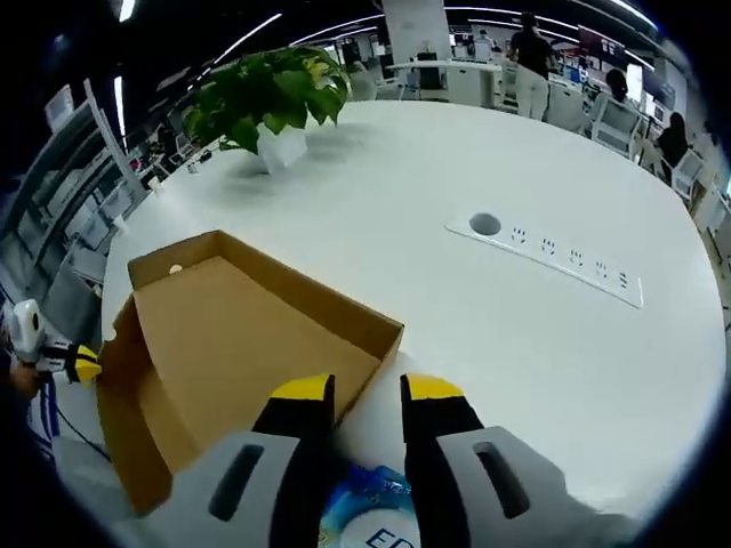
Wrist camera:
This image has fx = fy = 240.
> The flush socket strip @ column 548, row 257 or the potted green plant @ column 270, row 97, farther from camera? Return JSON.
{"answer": "potted green plant"}
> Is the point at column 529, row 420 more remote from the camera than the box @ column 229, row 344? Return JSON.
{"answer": false}
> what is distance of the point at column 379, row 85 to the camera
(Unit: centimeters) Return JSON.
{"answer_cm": 206.1}
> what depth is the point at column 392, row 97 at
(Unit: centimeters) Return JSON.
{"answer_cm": 204.8}
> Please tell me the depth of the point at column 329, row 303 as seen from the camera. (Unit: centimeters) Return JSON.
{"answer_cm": 20.2}
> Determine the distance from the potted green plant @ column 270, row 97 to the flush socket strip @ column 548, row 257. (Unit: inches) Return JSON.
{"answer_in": 19.8}
